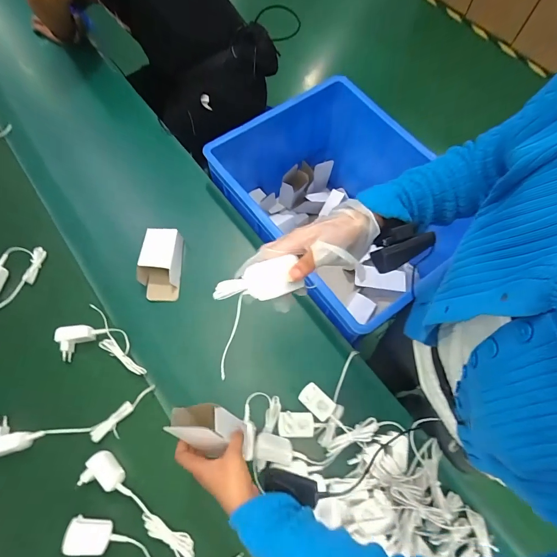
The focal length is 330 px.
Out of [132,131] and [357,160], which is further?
[357,160]

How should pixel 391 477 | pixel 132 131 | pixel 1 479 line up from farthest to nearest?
pixel 132 131, pixel 1 479, pixel 391 477

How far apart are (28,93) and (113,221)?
572 mm

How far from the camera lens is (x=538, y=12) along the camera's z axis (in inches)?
69.32

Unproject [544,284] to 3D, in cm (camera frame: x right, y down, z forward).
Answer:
(17.9, 0.4, 22.3)

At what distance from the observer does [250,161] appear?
89.9 centimetres

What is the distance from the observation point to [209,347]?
31.16 inches

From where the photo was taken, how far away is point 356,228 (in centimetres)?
34.7

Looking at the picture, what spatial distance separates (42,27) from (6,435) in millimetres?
1143

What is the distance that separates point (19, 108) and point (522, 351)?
135.5 cm

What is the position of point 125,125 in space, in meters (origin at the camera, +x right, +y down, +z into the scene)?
(-0.433, -0.433, 0.938)

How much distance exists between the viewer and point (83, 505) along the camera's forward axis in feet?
1.992

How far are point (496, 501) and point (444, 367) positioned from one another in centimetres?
29.8

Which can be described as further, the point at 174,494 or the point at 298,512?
the point at 174,494

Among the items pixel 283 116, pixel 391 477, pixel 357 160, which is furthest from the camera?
pixel 357 160

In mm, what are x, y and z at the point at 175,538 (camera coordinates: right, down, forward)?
(-161, 407, 519)

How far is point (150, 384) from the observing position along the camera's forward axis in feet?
1.985

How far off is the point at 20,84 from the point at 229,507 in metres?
1.373

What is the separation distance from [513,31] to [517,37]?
0.132 feet

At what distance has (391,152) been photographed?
105.1 centimetres

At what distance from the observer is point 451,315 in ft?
0.994

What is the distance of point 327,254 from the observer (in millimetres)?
335

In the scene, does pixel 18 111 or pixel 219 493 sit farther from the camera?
pixel 18 111
